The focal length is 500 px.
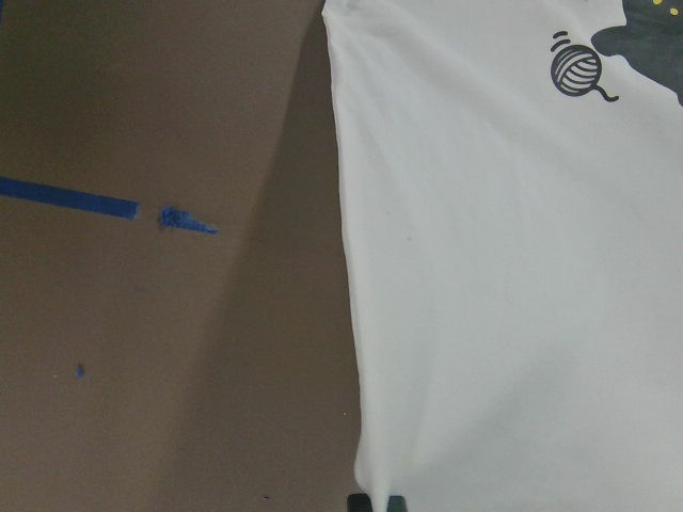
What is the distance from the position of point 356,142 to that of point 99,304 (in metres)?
0.18

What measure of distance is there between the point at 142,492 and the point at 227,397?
77mm

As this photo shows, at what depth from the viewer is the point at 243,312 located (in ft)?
0.98

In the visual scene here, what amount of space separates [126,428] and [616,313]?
317mm

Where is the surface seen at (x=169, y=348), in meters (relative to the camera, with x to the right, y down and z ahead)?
(-0.103, 0.053, 0.296)

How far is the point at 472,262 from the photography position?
309 mm

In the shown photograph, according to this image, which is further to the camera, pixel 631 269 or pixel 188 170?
pixel 631 269

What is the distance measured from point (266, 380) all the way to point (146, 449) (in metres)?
0.08

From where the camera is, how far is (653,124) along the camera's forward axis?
321 mm

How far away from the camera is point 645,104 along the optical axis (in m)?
0.32

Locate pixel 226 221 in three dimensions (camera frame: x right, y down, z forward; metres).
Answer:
(-0.068, -0.022, 0.295)

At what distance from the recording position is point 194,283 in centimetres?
29.5

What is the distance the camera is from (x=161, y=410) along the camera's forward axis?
0.30 meters

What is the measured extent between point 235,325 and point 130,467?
106mm

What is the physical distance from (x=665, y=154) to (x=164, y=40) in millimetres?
320

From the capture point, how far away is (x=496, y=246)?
311 millimetres

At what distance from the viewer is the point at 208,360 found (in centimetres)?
30.0

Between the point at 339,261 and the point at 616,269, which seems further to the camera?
the point at 616,269

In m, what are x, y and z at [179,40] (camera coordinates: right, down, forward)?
(-0.092, -0.125, 0.283)

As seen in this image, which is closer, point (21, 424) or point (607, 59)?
point (21, 424)

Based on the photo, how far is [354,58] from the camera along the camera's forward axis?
0.30 meters
